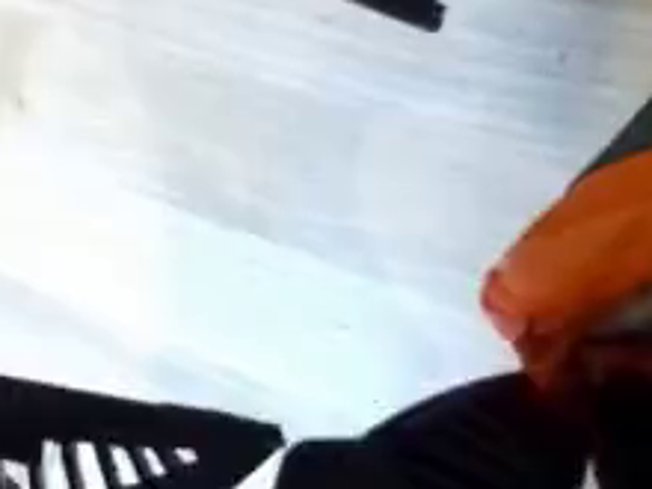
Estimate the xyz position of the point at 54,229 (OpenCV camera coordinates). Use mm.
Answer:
(-89, -4, 399)

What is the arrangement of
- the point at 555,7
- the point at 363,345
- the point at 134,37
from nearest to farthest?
the point at 555,7 < the point at 363,345 < the point at 134,37

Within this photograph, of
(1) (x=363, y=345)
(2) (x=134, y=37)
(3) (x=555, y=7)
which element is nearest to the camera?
(3) (x=555, y=7)

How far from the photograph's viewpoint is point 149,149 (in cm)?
36.1

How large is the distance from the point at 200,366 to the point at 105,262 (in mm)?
50

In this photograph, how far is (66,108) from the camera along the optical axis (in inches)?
15.08

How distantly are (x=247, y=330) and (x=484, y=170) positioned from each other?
0.341 feet

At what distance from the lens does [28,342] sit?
422mm

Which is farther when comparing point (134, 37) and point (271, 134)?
point (134, 37)

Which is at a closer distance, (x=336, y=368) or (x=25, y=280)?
(x=336, y=368)

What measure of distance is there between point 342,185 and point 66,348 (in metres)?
0.145

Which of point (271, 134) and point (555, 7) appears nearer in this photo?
point (555, 7)

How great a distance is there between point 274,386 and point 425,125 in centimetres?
10.2

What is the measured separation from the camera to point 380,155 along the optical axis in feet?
0.984

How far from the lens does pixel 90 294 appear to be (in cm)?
39.3

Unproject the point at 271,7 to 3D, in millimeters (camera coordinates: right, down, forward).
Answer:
(-14, -66, 317)

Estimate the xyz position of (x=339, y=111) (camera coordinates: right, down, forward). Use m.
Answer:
(0.005, -0.037, 0.307)

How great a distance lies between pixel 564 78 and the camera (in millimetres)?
258

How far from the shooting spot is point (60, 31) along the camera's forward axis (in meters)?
0.378

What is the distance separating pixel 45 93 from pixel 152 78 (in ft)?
0.169

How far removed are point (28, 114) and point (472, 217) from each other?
0.588 feet

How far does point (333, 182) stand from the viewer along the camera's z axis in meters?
0.313

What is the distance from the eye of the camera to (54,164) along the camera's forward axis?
39.2 centimetres
